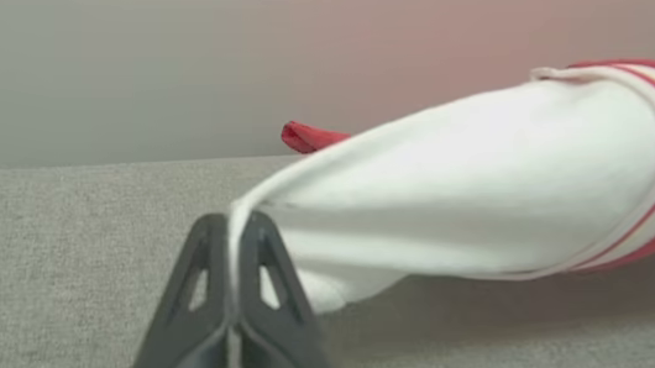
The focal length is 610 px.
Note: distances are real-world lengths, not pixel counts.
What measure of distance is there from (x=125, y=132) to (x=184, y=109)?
0.183 feet

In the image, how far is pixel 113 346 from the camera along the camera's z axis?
181mm

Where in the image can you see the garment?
(472, 188)

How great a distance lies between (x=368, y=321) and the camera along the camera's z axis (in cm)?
21.3

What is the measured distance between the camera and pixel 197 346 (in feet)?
0.24

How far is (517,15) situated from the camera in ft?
1.68

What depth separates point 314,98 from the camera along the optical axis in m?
0.52

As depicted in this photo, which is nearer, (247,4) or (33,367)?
(33,367)

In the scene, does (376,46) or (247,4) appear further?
(376,46)

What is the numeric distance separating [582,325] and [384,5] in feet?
1.02

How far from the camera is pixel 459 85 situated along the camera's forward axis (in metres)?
0.54

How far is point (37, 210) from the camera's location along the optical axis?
0.23m

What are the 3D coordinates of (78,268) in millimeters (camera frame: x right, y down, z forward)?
(-89, 30, 205)

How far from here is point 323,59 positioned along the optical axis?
49.8 centimetres

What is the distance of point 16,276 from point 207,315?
5.94 inches

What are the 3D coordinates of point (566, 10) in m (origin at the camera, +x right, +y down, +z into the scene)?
(0.186, -0.138, 0.518)

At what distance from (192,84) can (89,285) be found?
1.022 feet

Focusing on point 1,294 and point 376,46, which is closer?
point 1,294
